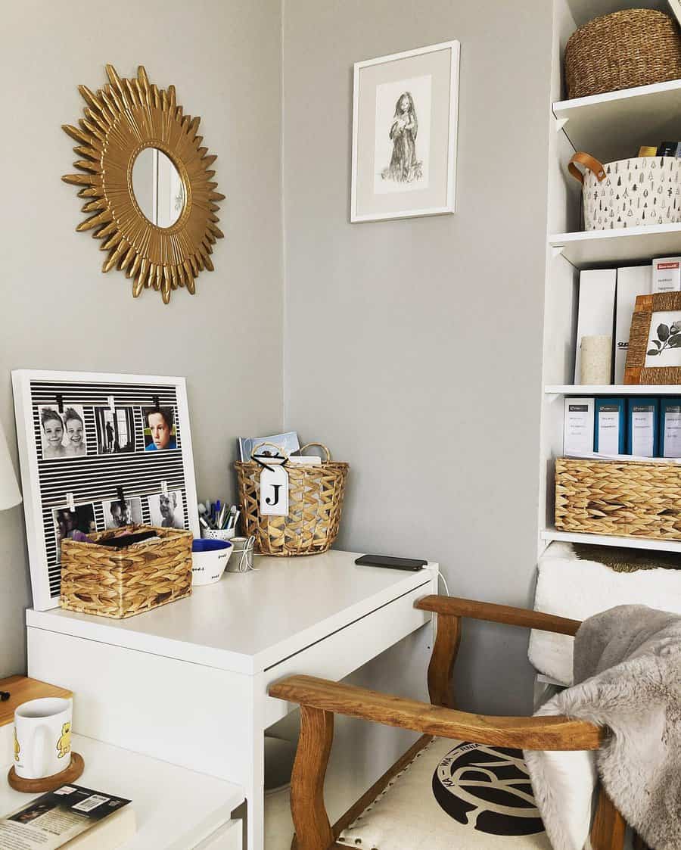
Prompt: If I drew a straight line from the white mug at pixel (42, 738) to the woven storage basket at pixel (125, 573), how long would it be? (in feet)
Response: about 0.9 ft

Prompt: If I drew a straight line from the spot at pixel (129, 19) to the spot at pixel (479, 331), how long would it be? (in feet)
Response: about 2.9 ft

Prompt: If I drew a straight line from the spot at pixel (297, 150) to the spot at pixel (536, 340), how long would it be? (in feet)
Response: about 2.3 ft

